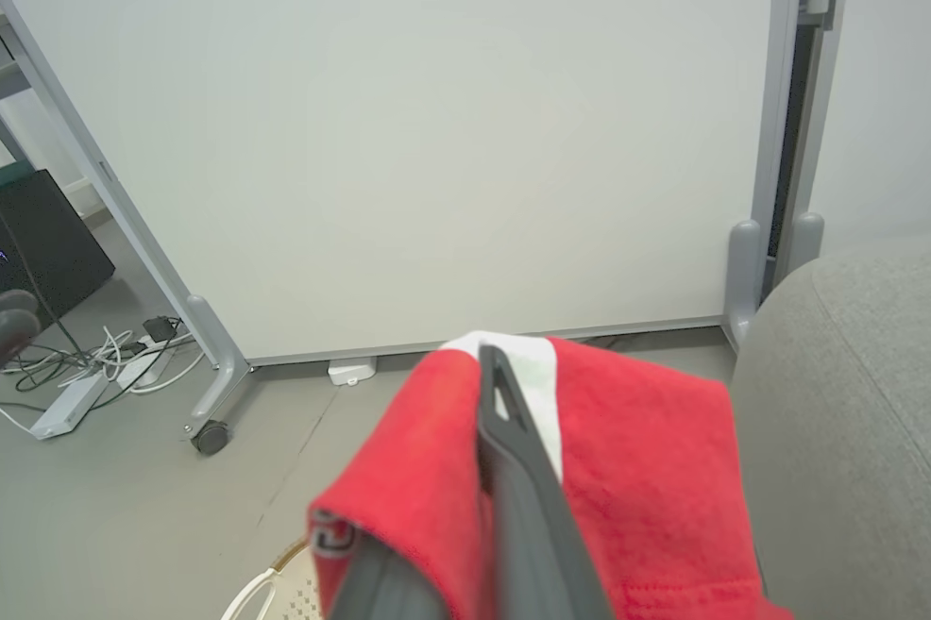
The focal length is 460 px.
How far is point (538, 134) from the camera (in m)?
0.61
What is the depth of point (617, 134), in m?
0.60
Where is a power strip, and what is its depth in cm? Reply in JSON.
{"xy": [78, 396], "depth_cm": 108.7}
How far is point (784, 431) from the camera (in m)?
0.34
